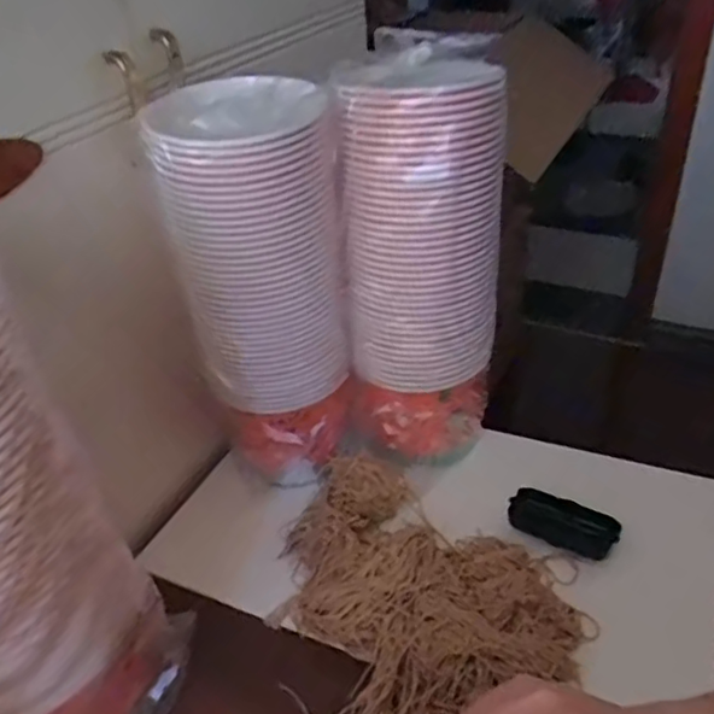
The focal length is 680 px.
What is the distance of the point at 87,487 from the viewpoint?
0.454 metres

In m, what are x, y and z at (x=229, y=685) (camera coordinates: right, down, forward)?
(-0.116, 0.299, 0.616)

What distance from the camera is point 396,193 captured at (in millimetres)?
616

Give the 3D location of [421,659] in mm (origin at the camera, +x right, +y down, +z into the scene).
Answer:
(54, 251, 564)

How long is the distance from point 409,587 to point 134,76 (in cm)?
51.8

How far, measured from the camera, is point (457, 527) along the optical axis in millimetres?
886

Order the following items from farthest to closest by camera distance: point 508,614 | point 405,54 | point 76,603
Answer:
1. point 405,54
2. point 508,614
3. point 76,603

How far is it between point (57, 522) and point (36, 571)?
3.0cm

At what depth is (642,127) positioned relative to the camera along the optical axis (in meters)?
0.521

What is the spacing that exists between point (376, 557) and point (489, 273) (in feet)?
1.001

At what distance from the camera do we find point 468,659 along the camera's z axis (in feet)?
1.835

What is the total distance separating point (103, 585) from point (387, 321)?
0.366 meters

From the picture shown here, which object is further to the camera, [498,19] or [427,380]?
[427,380]

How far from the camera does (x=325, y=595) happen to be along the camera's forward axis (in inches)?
25.44

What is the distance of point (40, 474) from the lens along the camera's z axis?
0.412 m

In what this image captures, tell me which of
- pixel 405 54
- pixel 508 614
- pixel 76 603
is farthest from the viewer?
pixel 405 54

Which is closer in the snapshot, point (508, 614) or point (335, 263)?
point (508, 614)

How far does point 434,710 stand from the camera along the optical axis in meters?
0.550

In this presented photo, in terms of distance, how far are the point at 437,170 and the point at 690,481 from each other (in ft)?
1.572

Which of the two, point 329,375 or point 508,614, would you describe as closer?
point 508,614

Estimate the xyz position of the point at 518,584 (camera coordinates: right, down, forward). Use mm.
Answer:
(150, 212, 631)

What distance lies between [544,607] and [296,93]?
0.513 meters

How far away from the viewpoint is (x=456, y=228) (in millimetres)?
630
